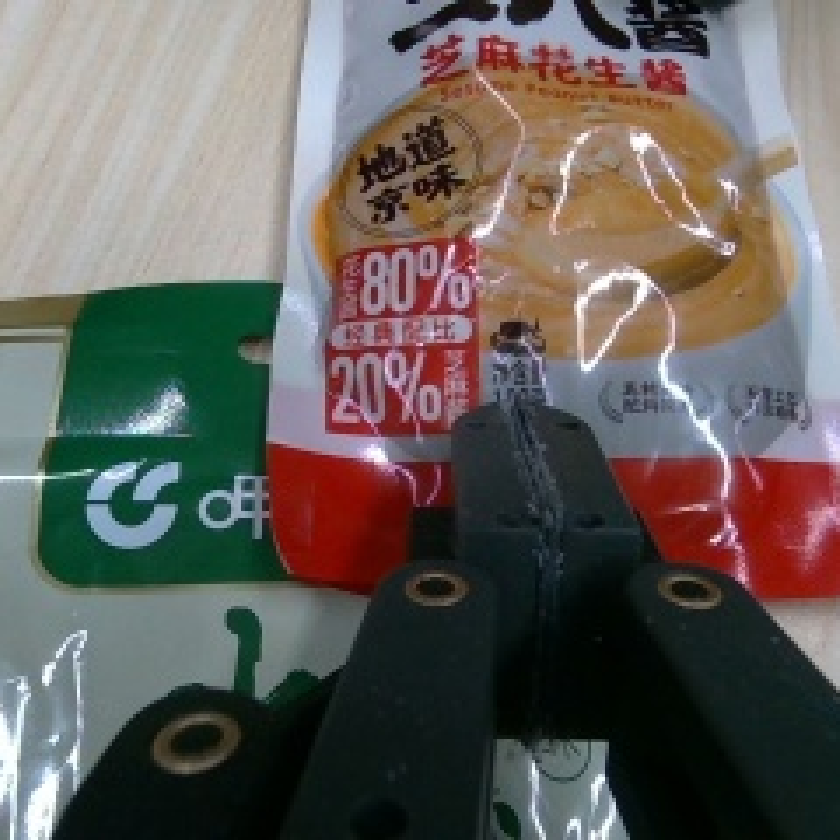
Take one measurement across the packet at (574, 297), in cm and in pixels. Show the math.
Actual size ≈ 8.9 cm
Opposite edges: (285, 297), (827, 297)
Size in pixels = 827 − 285 = 542 px
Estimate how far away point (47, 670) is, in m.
0.089
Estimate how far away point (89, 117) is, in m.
0.134
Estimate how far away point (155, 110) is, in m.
0.136
